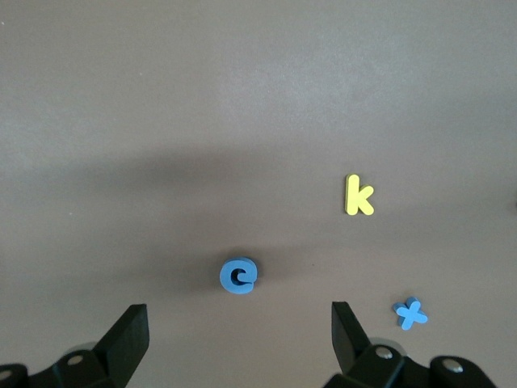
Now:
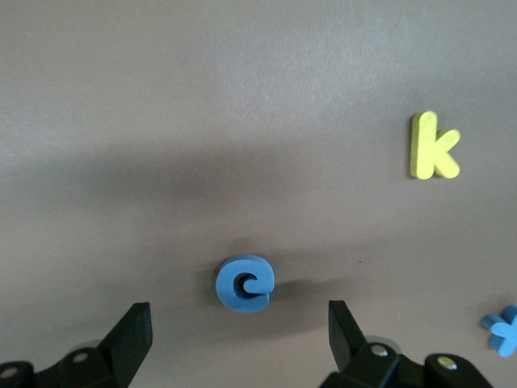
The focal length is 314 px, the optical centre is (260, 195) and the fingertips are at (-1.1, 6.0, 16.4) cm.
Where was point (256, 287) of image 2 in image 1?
[245, 277]
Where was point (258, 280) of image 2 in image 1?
[247, 273]
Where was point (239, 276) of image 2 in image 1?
[235, 270]
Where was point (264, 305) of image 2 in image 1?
[250, 289]
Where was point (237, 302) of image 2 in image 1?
[232, 287]
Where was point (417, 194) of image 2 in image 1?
[348, 223]
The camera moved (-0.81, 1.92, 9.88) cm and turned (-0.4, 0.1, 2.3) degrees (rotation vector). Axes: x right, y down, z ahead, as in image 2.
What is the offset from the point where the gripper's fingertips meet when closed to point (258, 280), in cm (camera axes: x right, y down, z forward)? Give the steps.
Same point in image 1: (247, 273)
Lens distortion: small
With the camera's turn undone = (247, 273) rotated by (0.4, -0.1, -2.3) degrees = (250, 271)
Shift in y = 271 − 280 = -9 px, too small to triangulate
Depth ≈ 16.7 cm
Right of the camera = (x − centre x) × depth / focal length = (258 − 260) × 16.7 / 314 = -0.1 cm
Down from the camera = (y − centre y) × depth / focal length = (280 − 195) × 16.7 / 314 = 4.5 cm
From the fingertips = (right, down, depth) − fingertips = (-0.1, 4.5, 16.7) − (-1.1, 6.0, 16.4) = (1.0, -1.5, 0.3) cm
Is that point where the fingertips would close? maybe
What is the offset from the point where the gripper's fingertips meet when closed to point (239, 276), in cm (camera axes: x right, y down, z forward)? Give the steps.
Same point in image 1: (235, 270)
Lens distortion: small
With the camera's turn undone = (235, 270) rotated by (0.4, -0.1, -2.3) degrees = (237, 269)
Shift in y = 269 − 276 = -7 px, too small to triangulate
Depth ≈ 17.3 cm
Right of the camera = (x − centre x) × depth / focal length = (239 − 260) × 17.3 / 314 = -1.2 cm
Down from the camera = (y − centre y) × depth / focal length = (276 − 195) × 17.3 / 314 = 4.5 cm
From the fingertips = (right, down, depth) − fingertips = (-1.2, 4.5, 17.3) − (-1.1, 6.0, 16.4) = (-0.1, -1.5, 0.9) cm
Is that point where the fingertips would close? maybe
